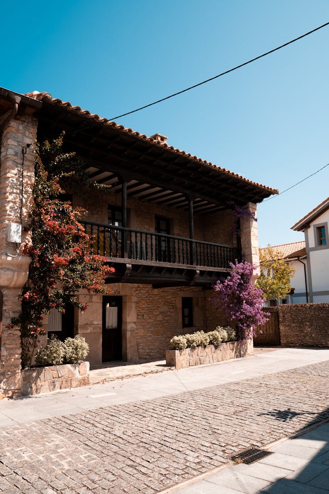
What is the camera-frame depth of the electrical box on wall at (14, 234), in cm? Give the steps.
Opposite edges: (14, 222), (14, 243)
Physical span across the line of sight ≈ 38.4 cm
Apparent span = 243 - 222 = 21 px
Focal length ≈ 370 px
Depth = focal length * physical span / apparent span = 370 * 38.4 / 21 = 676.6 cm
